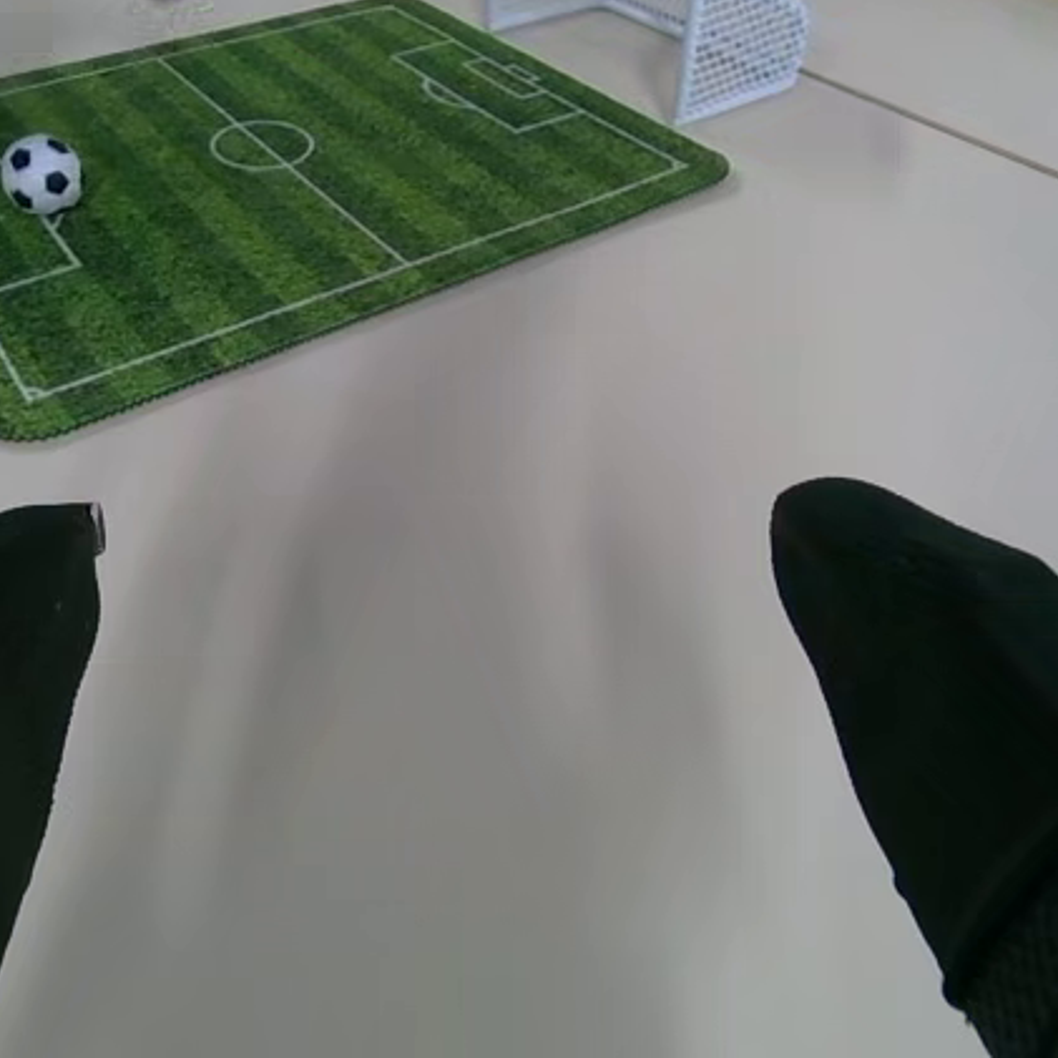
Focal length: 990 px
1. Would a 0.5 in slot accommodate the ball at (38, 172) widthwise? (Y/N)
N
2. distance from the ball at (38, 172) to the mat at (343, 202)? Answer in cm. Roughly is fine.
9
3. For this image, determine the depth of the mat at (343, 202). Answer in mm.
291
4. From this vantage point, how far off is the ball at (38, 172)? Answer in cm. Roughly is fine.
28
